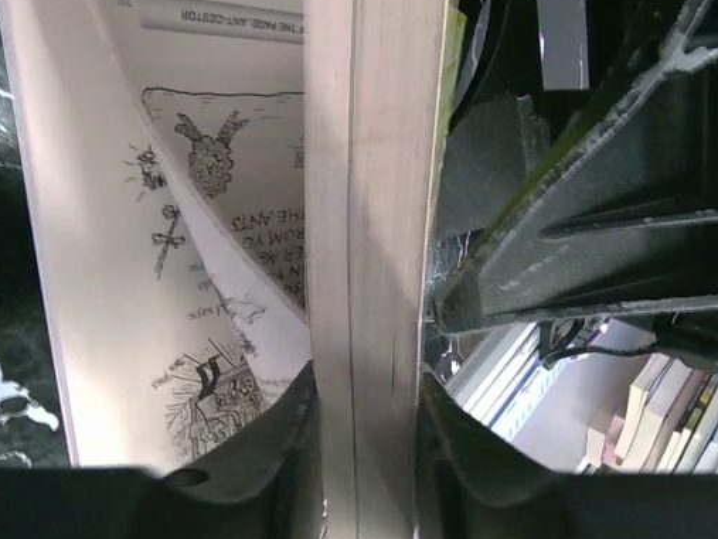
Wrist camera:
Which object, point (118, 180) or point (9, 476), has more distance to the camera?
point (118, 180)
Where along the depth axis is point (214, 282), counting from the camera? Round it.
17 centimetres
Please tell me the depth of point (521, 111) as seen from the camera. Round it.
23 centimetres
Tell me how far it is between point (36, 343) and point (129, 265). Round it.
3 centimetres
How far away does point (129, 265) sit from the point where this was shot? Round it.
15 centimetres
